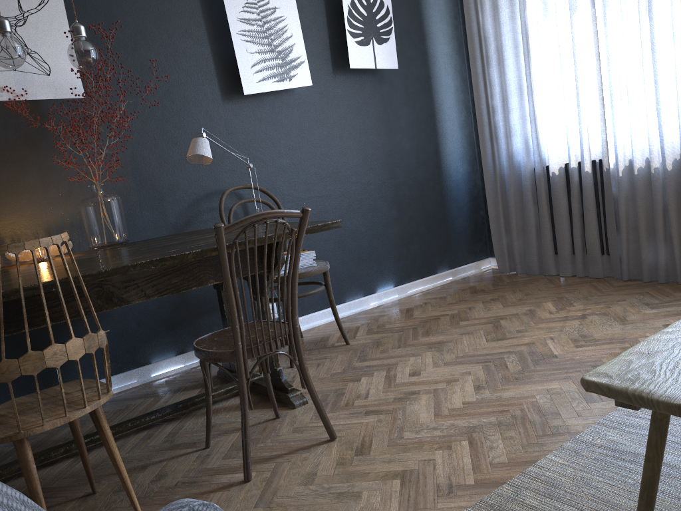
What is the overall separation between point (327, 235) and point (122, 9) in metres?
1.67

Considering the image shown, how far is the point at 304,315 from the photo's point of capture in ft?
11.9

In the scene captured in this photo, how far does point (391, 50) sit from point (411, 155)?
2.33 ft

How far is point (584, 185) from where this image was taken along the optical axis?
3646 millimetres

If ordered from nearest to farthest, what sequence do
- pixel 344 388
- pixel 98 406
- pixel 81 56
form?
pixel 98 406
pixel 81 56
pixel 344 388

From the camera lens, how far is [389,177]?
4.00 meters

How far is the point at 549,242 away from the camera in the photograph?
396cm

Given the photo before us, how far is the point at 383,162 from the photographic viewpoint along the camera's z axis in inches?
156

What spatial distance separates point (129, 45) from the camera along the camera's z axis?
9.71ft

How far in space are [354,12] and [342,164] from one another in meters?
0.93

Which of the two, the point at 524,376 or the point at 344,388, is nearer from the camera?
the point at 524,376

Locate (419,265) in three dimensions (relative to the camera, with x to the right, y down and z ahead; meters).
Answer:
(0.56, 0.01, 4.19)

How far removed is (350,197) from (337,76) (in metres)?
0.76

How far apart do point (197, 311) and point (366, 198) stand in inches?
53.4

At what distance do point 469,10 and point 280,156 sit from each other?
1767 millimetres

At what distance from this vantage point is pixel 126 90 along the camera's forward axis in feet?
9.70

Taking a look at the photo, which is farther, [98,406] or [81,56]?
[81,56]

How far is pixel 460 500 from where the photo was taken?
156 centimetres

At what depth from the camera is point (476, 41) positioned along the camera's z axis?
4.10m

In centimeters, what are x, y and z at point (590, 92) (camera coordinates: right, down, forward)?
(151, -104, 356)

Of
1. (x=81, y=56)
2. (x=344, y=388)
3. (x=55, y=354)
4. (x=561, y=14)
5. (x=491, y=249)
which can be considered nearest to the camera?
(x=55, y=354)

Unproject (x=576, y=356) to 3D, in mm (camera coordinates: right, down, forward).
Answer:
(981, 383, 2454)

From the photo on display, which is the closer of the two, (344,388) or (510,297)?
(344,388)
